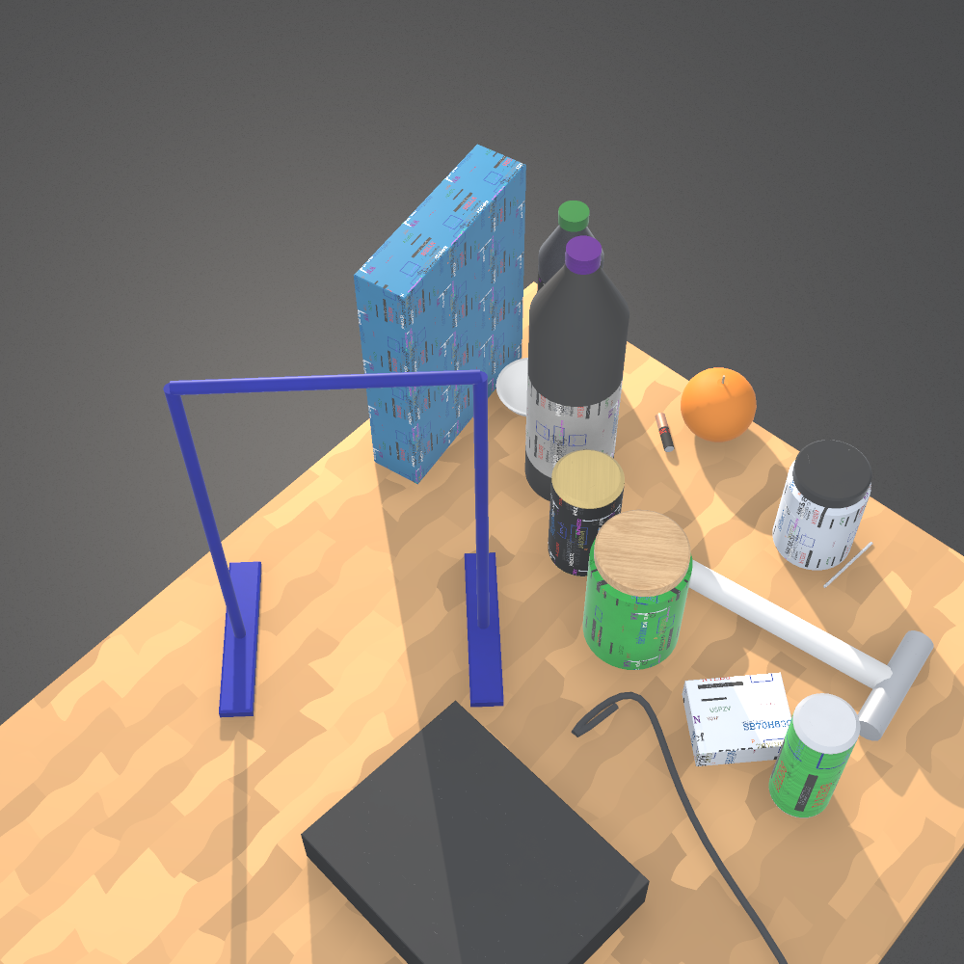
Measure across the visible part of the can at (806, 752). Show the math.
Actual span ≈ 5.2 cm
Edge pixels: (782, 742), (844, 768)
Apparent span = √((844 − 782)² + (768 − 742)²) = 67 px
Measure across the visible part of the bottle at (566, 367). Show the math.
Actual span ≈ 8.5 cm
Edge pixels: (527, 366), (622, 370)
Apparent span = √((622 − 527)² + (370 − 366)²) = 95 px
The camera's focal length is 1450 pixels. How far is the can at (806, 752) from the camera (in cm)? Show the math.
Depth = focal length × actual span ÷ apparent span = 1450 × 5.2 ÷ 67 = 112.5 cm
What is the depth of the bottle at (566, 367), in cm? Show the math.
Depth = focal length × actual span ÷ apparent span = 1450 × 8.5 ÷ 95 = 129.7 cm
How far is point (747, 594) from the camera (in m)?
1.346
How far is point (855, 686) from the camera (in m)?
1.318
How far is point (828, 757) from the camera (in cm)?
114.3
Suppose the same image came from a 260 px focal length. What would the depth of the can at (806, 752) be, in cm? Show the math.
Depth = focal length × actual span ÷ apparent span = 260 × 5.2 ÷ 67 = 20.2 cm
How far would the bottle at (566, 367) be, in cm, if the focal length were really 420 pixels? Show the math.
Depth = focal length × actual span ÷ apparent span = 420 × 8.5 ÷ 95 = 37.6 cm
